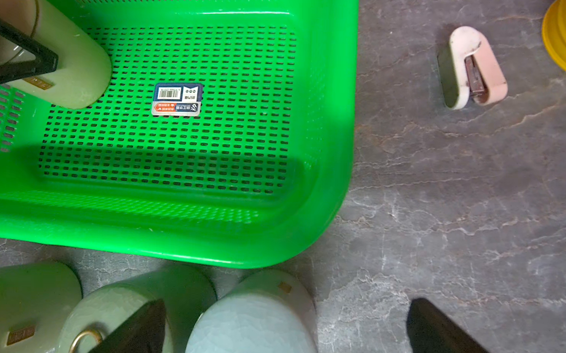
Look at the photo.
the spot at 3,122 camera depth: 26.9 cm
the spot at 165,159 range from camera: 26.6 cm
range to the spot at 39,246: 27.3 cm
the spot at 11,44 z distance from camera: 20.4 cm
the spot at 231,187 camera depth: 25.6 cm
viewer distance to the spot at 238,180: 25.4 cm
